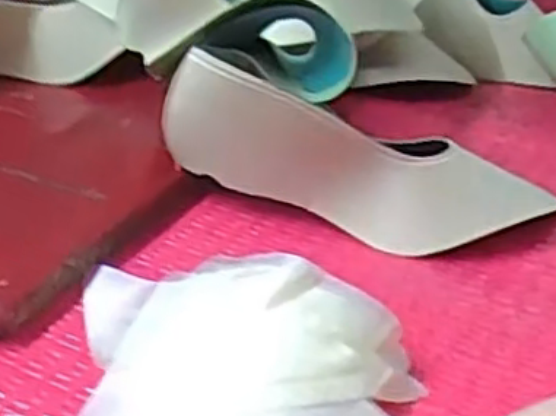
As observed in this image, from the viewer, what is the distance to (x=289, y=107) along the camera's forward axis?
53.2 cm

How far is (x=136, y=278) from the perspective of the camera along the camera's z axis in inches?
19.41

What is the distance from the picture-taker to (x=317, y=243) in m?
0.546

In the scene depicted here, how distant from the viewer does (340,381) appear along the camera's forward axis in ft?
1.303

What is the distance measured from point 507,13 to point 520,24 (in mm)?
32

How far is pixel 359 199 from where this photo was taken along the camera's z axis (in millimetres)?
559

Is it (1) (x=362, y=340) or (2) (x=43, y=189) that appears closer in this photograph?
(1) (x=362, y=340)

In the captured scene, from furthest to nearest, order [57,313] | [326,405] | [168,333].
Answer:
[57,313] > [168,333] > [326,405]

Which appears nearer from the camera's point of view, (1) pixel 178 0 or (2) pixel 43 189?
(2) pixel 43 189

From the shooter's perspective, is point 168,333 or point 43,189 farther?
point 43,189

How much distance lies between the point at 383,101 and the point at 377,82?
24mm

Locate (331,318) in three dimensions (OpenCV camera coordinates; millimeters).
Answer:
(25, 51, 417)

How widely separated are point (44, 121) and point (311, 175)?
21.4 cm

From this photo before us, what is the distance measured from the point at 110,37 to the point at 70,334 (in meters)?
0.317

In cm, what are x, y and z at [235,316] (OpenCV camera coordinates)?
(-2.0, 5.1, 42.9)

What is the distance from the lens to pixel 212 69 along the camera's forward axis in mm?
533

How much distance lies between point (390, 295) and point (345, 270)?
38 mm

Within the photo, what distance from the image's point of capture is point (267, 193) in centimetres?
56.0

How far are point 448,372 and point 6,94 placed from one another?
1.307 feet

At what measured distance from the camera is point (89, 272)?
0.493 meters

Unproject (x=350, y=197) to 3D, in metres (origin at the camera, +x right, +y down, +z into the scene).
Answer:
(0.045, -0.006, 0.558)

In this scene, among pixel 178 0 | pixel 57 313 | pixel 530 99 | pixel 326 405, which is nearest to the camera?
pixel 326 405

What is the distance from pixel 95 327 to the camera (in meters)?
0.454
